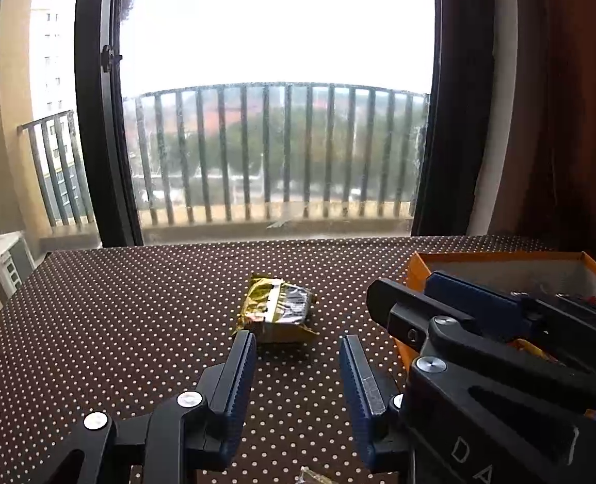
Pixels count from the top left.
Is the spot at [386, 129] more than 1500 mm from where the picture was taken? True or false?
False.

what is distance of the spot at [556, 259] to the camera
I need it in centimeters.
Roughly 30.7 cm.

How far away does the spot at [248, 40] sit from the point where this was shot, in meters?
Roughly 0.559 m.

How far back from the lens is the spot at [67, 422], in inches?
Roughly 8.5 in.

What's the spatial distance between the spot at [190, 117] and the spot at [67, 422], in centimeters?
Roughly 60.4 cm.

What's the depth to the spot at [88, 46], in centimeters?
Roughly 44.4 cm.

